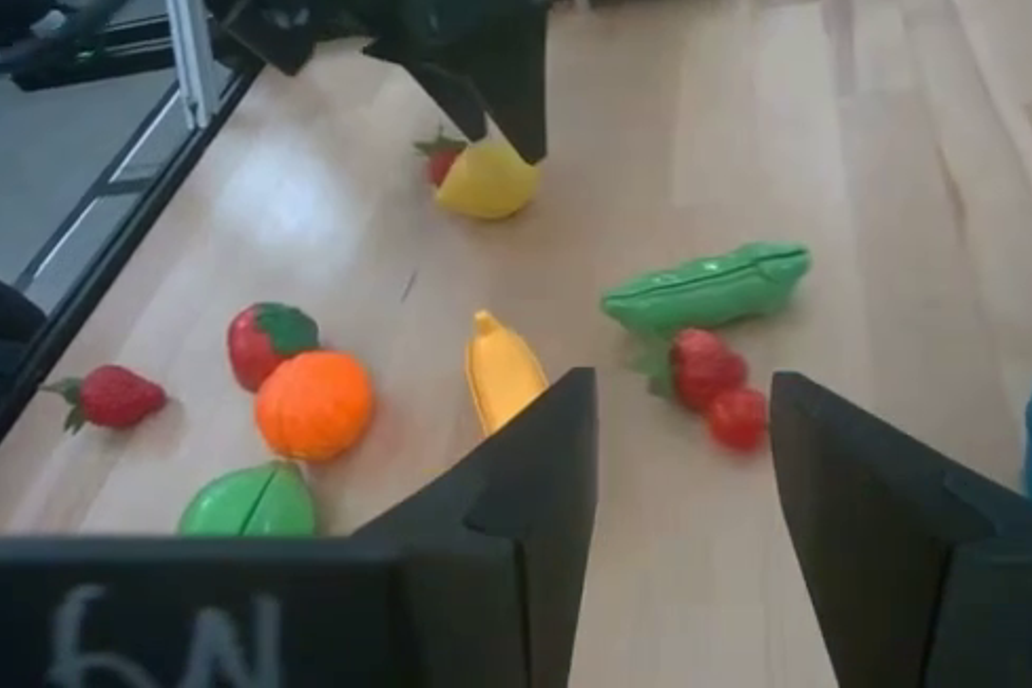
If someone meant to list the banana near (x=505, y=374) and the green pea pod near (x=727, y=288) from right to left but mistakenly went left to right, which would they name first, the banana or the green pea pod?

the banana

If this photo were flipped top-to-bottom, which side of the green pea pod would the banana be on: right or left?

left

